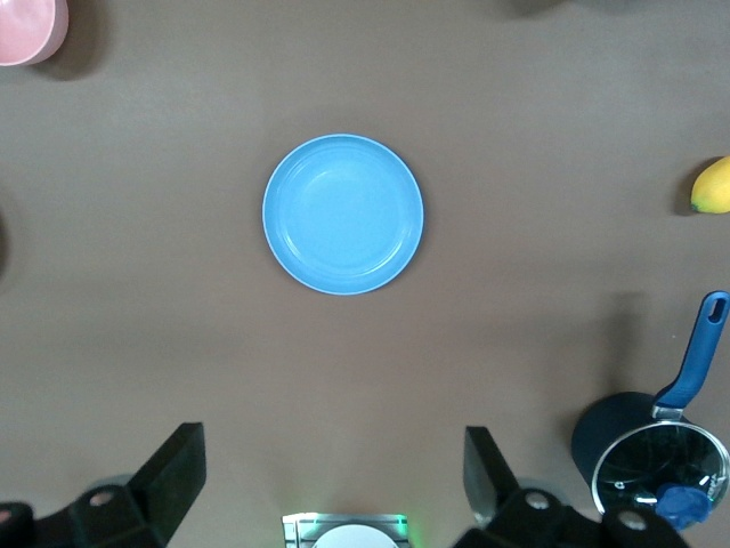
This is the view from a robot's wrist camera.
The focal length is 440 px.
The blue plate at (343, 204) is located 42.1 cm from the end effector's fingertips.
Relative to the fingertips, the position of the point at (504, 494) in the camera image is lower.
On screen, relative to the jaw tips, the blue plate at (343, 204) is higher.
